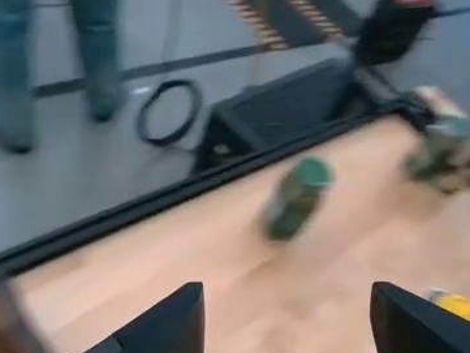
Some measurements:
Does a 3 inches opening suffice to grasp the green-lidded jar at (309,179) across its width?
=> Yes.
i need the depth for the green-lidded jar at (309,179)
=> Close to 43.9 centimetres.
